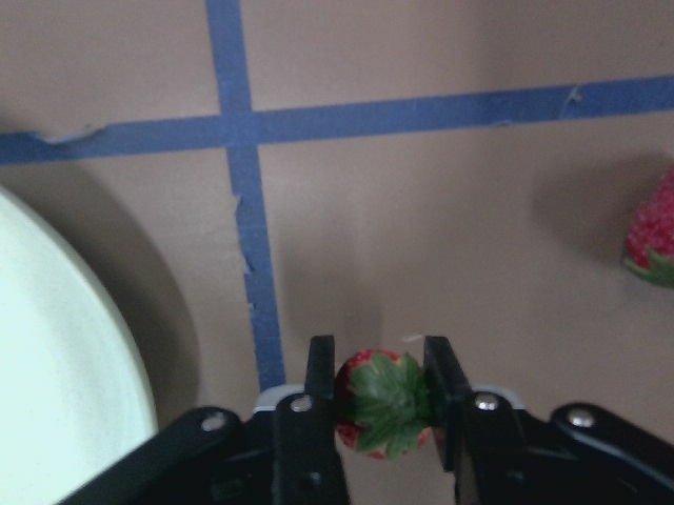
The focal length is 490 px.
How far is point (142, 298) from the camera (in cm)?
20.5
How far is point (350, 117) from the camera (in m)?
0.181
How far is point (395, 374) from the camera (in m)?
0.141
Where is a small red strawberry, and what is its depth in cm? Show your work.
Location: (379, 405)
Opposite edges: (383, 350), (383, 458)
Apparent size = 458 − 350 = 108 px
Real size ≈ 3.0 cm
Depth = focal length × real size ÷ apparent size = 490 × 3.0 ÷ 108 = 13.6 cm
